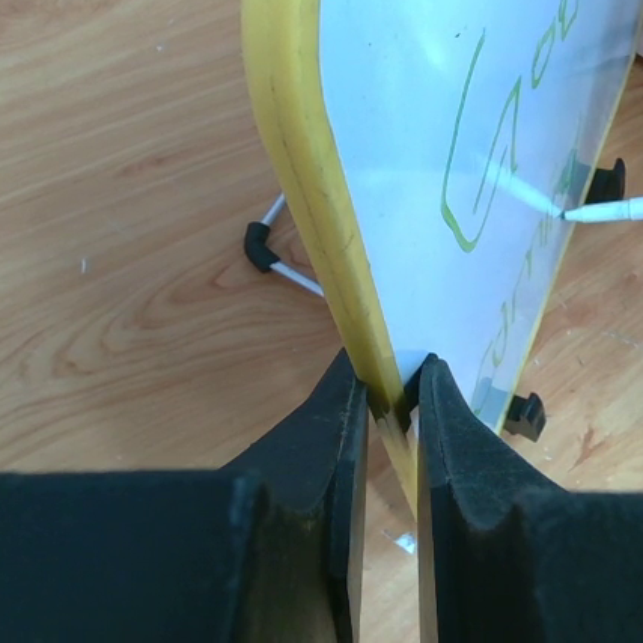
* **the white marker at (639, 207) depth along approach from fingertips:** 12.8 cm
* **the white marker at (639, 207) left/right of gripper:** right
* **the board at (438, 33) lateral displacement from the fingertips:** 0.7 cm to the right
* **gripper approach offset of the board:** 1.3 cm
